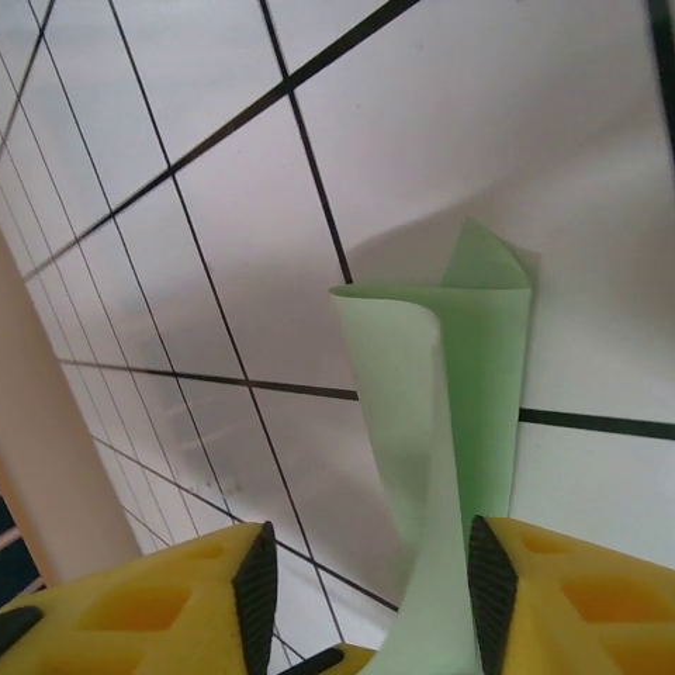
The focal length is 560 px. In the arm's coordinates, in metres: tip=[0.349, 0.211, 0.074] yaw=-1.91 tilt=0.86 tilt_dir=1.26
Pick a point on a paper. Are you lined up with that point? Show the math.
Paper: pixel (435, 350)
Where the gripper would land if it went straight down: (570, 407)
Offset right in the picture ≈ -0.034 m
Offset up in the picture ≈ 0.005 m
Picture right, in the arm's axes = (cos(yaw), sin(yaw)) = (cos(-1.91), sin(-1.91)) = (-0.333, -0.943)
Picture up, in the arm's axes = (-sin(yaw), cos(yaw)) = (0.943, -0.333)
Move = offset right × picture right + offset up × picture up = -0.034 × (-0.333, -0.943) + 0.005 × (0.943, -0.333) = (0.016, 0.030) m
New position = tip + move = (0.349, 0.211) + (0.016, 0.030) = (0.365, 0.241) m
Length of the move = √(0.016² + 0.030²) = 0.034 m
Lined up (within 0.02 m)? 0.034 ≥ 0.02, so no
